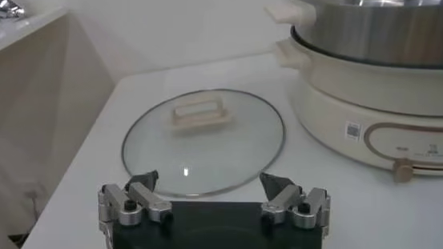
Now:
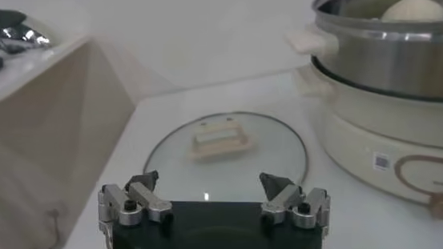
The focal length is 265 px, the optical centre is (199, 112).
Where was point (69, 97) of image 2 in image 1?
[46, 73]
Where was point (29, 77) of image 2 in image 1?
[2, 45]
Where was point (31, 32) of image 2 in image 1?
[4, 1]
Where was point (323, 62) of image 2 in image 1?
[301, 34]
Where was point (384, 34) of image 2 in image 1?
[361, 1]
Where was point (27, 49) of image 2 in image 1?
[0, 18]
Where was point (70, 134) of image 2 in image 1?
[48, 112]
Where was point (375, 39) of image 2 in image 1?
[351, 7]
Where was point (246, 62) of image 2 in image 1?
[229, 41]
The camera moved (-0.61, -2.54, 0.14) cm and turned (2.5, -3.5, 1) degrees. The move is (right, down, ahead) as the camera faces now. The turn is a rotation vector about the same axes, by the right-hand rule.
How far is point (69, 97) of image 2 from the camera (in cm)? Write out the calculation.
Same point in image 1: (46, 73)
Lens distortion: small
Without the rotation = (46, 73) rotated by (-2.5, 3.5, -1) degrees = (67, 88)
Parallax in y = 88 − 97 = -9 px, too small to triangulate
Depth by eye ≈ 77.3 cm
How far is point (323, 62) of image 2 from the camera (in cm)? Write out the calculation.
Same point in image 1: (301, 34)
Lens distortion: small
Without the rotation = (301, 34) rotated by (-2.5, 3.5, -1) degrees = (317, 43)
Parallax in y = 43 − 62 = -19 px
Pixels from centre = 43 − 112 = -69 px
Depth = (focal length × move down − pixels from centre × move ahead) / parallax = (265 × (-2.54) − (-69) × 0.14) / (-19) = (-673.1 − (-9.66)) / (-19) = -663.44 / (-19) = 34.9 cm
